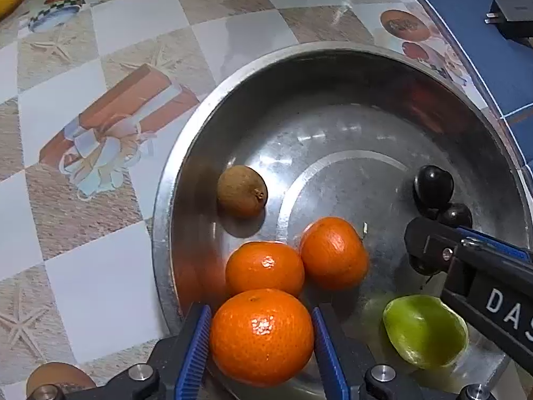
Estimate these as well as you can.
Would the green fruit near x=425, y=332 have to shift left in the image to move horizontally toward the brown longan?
yes
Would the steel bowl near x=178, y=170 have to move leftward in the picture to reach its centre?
no
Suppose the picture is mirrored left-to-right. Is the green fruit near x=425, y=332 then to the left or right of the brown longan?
left
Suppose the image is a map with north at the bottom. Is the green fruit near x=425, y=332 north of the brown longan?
yes
